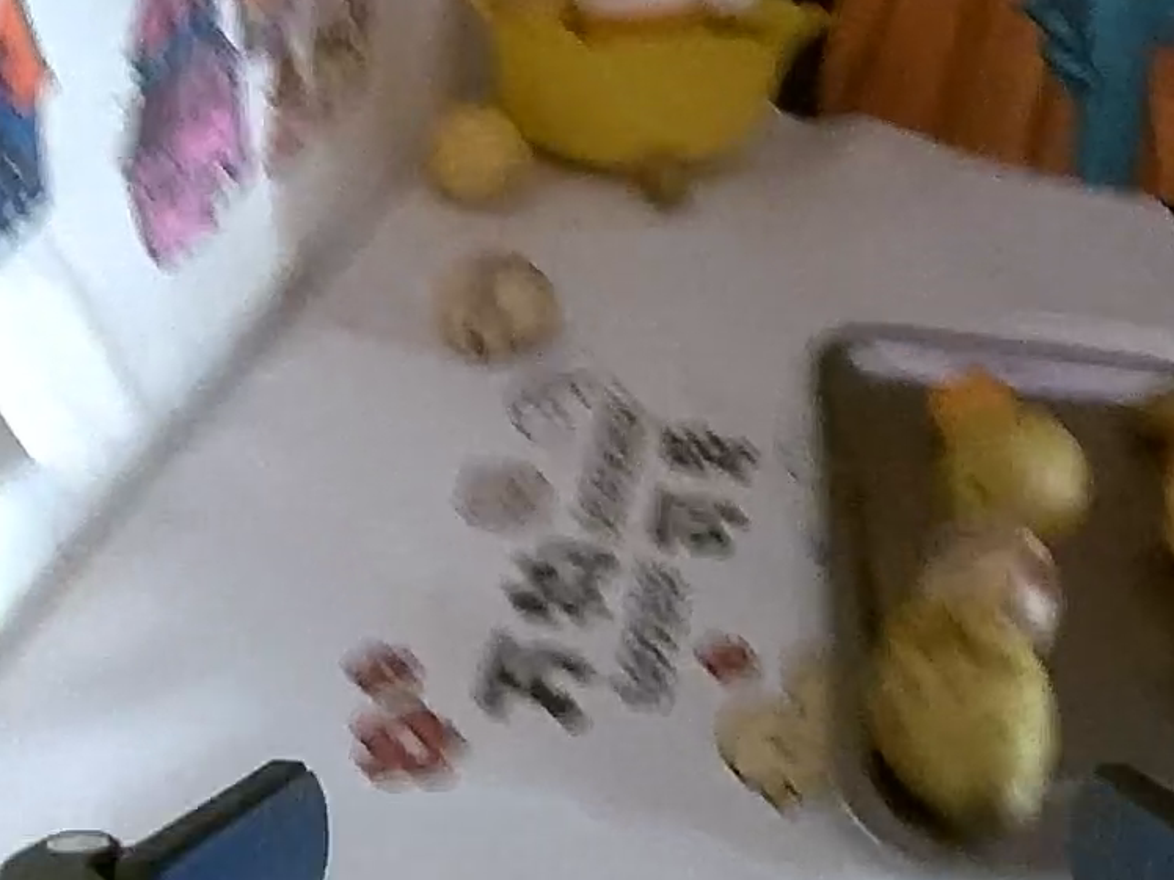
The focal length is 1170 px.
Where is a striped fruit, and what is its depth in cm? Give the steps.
Pixel: (501, 308)
Endpoints: (438, 326), (553, 285)
Span in the image = sqrt((553 - 438)^2 + (326 - 285)^2) = 122 px
Real span: about 5.3 cm
Depth = focal length * real span / span in the image = 1170 * 5.3 / 122 = 50.8 cm
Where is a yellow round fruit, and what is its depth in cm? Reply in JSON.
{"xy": [1019, 465], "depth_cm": 39.9}
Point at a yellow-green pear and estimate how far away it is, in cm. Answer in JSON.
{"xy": [964, 716], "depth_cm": 30.3}
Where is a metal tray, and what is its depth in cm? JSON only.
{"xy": [1144, 723], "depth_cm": 36.2}
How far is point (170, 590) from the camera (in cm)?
35.8
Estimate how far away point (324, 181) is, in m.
0.508
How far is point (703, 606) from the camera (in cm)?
39.0
